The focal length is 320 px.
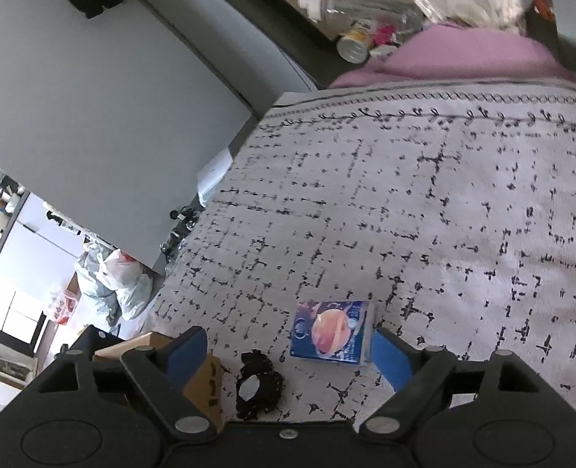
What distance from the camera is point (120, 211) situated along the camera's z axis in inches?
48.95

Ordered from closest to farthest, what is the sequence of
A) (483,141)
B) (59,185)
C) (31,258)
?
(483,141) → (59,185) → (31,258)

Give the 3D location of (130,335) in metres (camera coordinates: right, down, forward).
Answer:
(-0.744, 0.467, 1.340)

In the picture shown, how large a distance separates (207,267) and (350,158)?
0.778 feet

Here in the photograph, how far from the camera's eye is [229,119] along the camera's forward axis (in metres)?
1.51

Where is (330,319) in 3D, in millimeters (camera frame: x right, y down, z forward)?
(35, 70, 260)

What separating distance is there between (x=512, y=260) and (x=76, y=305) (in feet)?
8.31

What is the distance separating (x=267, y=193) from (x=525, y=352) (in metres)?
0.35

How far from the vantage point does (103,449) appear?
0.135 feet

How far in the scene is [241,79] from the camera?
4.524ft

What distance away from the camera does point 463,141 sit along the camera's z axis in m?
0.28

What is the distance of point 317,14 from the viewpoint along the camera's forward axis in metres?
0.49

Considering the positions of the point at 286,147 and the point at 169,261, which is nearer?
the point at 286,147

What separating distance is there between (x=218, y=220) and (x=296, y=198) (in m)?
0.14

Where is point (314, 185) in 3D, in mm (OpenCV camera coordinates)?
(31, -58, 384)

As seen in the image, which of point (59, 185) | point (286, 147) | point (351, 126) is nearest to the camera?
point (351, 126)

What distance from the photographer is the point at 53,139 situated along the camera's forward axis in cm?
97.9

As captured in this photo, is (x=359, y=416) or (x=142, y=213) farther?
(x=142, y=213)

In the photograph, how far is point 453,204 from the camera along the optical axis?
10.34 inches

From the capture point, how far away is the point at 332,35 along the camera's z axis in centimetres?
53.9

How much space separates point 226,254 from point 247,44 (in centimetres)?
107.3

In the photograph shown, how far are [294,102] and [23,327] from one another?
317.6 cm

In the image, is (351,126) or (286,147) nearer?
(351,126)
